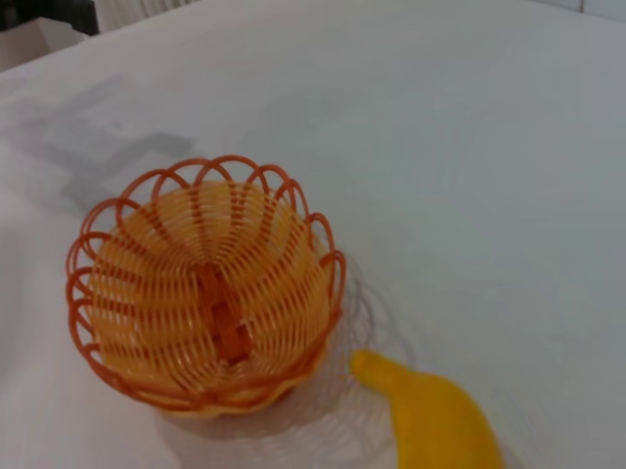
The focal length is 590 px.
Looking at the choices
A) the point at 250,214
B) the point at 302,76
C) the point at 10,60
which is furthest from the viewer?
the point at 10,60

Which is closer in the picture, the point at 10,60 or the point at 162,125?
the point at 162,125

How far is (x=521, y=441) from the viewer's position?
0.733ft

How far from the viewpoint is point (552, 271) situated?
287 mm

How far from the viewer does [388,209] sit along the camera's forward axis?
351 mm

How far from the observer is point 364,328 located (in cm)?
28.2

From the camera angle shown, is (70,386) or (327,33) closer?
(70,386)

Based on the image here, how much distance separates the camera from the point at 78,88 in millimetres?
614

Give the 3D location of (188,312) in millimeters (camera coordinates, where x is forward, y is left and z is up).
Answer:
(304, 67, -39)

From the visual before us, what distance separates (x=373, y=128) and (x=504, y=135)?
93 millimetres

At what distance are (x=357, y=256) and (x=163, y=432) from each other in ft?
0.434

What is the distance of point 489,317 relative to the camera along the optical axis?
273 mm

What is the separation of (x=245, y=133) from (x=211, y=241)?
5.67 inches

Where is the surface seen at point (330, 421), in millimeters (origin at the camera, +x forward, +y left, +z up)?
(246, -5, -77)

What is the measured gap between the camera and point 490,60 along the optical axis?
477 mm

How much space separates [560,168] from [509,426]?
0.584 ft

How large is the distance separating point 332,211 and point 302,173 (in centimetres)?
5.3

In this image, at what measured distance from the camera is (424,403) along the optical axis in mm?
208

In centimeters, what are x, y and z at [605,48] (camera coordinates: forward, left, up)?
(45.4, -21.8, 14.3)

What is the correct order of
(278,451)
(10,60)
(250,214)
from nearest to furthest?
(278,451)
(250,214)
(10,60)

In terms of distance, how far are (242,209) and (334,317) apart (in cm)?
12.7

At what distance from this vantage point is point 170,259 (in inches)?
13.27
